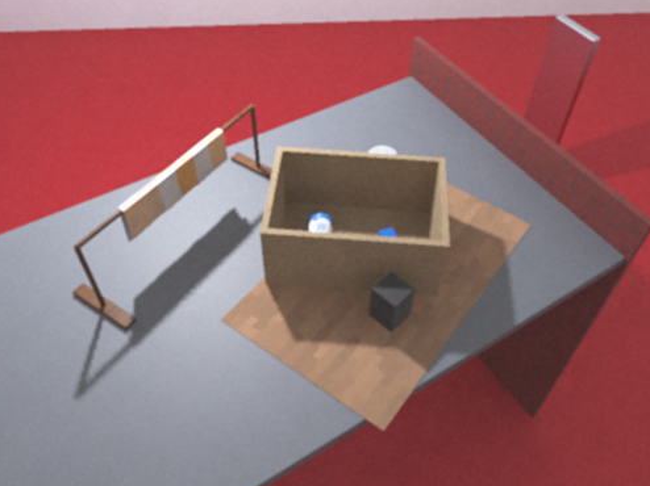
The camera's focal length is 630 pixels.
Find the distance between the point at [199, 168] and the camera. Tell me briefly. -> Somewhere near 1.39 meters.
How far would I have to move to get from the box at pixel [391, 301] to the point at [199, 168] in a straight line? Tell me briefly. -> 0.52 meters
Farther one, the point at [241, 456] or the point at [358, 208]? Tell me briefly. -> I'd go with the point at [358, 208].
